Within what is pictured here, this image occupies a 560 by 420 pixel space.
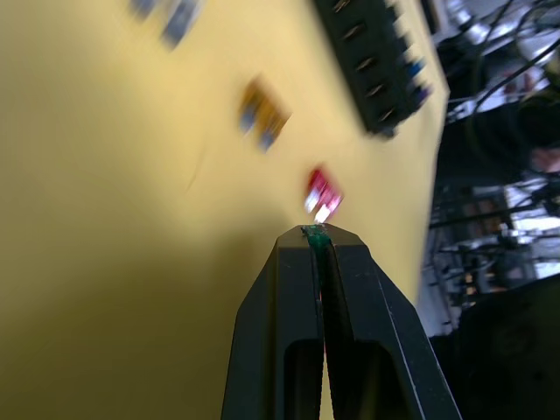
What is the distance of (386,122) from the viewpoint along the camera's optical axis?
0.200 metres

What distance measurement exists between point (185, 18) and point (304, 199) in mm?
72

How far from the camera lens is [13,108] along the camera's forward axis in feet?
0.211

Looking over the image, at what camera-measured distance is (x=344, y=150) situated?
17.9 cm

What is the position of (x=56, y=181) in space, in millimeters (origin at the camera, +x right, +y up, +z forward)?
(-44, 5, 67)

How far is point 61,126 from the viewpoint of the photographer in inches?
2.78

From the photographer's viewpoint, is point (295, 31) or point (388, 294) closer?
point (388, 294)

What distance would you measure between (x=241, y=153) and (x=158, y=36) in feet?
0.133

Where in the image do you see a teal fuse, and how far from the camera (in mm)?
(315, 233), 87 mm

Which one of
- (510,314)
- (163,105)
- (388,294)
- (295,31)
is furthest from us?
(510,314)

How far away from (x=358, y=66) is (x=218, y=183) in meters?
0.133

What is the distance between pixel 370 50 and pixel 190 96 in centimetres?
12.8

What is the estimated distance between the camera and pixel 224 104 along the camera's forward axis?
0.361 ft

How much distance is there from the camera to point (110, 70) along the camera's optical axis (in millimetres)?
83

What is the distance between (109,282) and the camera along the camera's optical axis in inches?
2.78

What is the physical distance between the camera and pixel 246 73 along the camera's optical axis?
122mm

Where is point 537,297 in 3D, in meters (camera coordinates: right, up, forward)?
(0.197, -0.070, 0.262)

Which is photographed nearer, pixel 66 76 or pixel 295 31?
pixel 66 76
